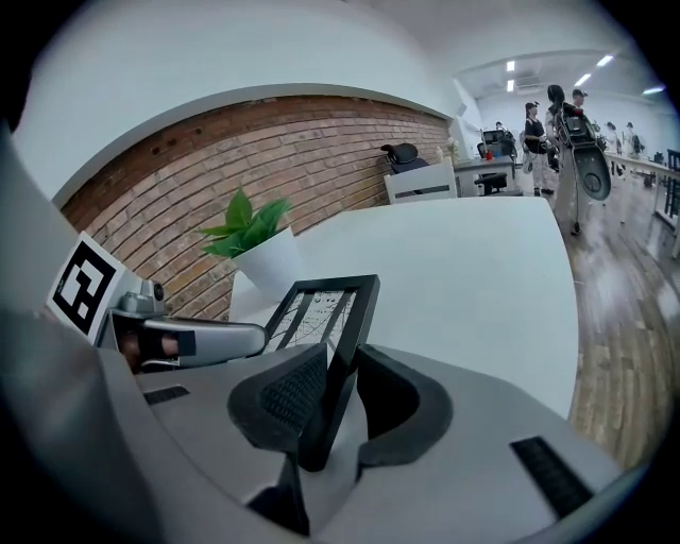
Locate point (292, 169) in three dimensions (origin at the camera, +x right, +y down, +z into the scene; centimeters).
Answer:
(-22.8, -47.2, 68.0)

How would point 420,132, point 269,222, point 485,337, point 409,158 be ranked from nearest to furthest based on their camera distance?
point 485,337 < point 269,222 < point 409,158 < point 420,132

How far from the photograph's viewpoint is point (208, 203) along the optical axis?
1.666 feet

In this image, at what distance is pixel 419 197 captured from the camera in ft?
2.421

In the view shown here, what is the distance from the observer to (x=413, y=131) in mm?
1187

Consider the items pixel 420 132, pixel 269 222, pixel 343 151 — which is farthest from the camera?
pixel 420 132

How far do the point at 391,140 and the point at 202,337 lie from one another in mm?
1484

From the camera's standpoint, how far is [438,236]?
244 millimetres

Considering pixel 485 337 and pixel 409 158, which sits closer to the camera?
pixel 485 337

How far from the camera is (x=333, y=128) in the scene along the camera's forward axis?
2.462 feet

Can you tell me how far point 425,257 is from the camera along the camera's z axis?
209 mm

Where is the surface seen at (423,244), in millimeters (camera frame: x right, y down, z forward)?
(132, -38, 240)

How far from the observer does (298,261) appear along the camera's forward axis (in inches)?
9.93

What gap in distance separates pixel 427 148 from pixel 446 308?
1.971 meters

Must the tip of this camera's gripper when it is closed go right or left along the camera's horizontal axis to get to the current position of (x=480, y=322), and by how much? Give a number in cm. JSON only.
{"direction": "right", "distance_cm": 11.9}

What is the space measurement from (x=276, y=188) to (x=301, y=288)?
67.0 cm

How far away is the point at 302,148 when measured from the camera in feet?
2.241

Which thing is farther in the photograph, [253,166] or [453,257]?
[253,166]

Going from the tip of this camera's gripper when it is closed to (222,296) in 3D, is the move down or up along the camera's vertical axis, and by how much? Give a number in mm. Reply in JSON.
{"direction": "down", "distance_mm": 66}

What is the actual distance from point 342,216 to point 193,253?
65.7 cm

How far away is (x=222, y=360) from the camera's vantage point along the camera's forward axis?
3.92 inches

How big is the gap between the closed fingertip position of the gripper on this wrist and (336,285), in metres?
0.056

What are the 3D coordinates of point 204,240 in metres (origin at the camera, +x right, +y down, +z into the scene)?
(-0.538, -0.111, 0.521)

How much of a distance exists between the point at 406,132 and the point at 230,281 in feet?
5.671

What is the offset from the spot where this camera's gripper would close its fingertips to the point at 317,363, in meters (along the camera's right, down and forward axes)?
(-0.008, 0.007, -0.014)

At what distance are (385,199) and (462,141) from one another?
2043mm

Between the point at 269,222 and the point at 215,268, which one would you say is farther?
the point at 215,268
